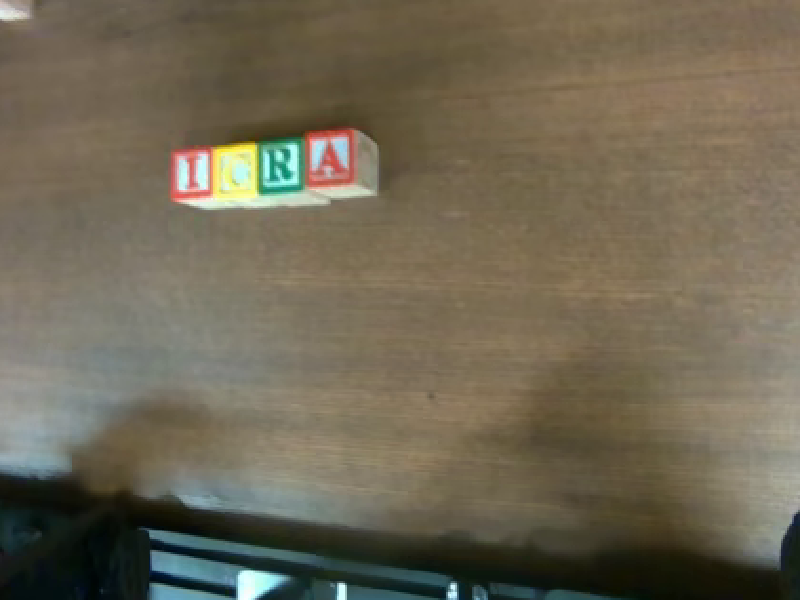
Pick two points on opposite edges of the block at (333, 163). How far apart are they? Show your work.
Physical size ≈ 3.8 cm
Edge pixels: (307, 163), (378, 163)
Size in the image = 378 − 307 = 71 px
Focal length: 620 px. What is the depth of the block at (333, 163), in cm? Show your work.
Distance from the camera = focal length × physical size / size in the image = 620 × 3.8 / 71 = 33.2 cm
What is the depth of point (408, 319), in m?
0.347
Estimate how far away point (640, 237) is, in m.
0.308
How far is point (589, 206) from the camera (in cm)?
31.6
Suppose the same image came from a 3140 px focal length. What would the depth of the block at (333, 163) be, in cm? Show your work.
Distance from the camera = focal length × physical size / size in the image = 3140 × 3.8 / 71 = 168.1 cm
